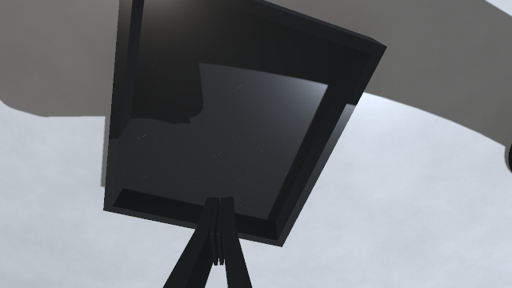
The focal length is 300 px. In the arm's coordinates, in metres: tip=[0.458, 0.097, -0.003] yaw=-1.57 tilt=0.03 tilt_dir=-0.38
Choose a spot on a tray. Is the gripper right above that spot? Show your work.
Tray: at (228, 110)
Going straight down, the gripper lands at: (230, 131)
Offset right in the image ~ -0.001 m
Offset up in the image ~ 0.017 m
Image right, in the arm's axes = (cos(yaw), sin(yaw)) = (cos(-1.57), sin(-1.57)) = (0.001, -1.000)
Image up, in the arm's axes = (-sin(yaw), cos(yaw)) = (1.000, 0.001)
Move = offset right * image right + offset up * image up = -0.001 * (0.001, -1.000) + 0.017 * (1.000, 0.001) = (0.017, 0.001) m
New position = tip + move = (0.458, 0.097) + (0.017, 0.001) = (0.475, 0.098) m
Distance to move = sqrt(0.017**2 + 0.001**2) = 0.017 m
Lined up (within 0.02 m)? 0.017 < 0.02, so yes
